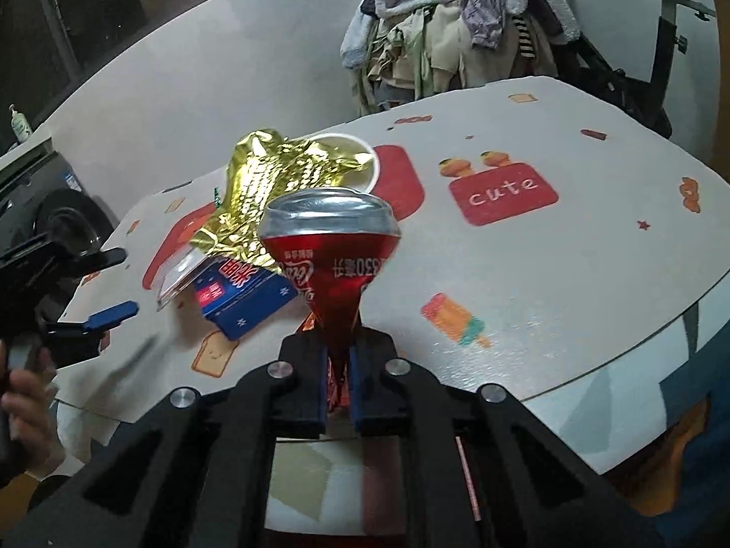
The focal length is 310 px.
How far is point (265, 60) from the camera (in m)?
1.025
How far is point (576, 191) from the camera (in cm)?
21.2
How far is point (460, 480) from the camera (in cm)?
4.0
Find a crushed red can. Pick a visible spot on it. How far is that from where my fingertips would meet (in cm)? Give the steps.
Where the fingertips would meet: pixel (337, 318), depth ≈ 12.9 cm
Crushed red can: pixel (329, 238), depth ≈ 9.1 cm
Ahead = object depth − fingertip depth = 9.1 − 12.9 = -3.8 cm
Right of the fingertips ≈ -0.3 cm
Down from the fingertips ≈ -3.5 cm
Distance = √(ahead² + right² + down²) = √((-3.8)² + (-0.3)² + (-3.5)²) = 5.2 cm
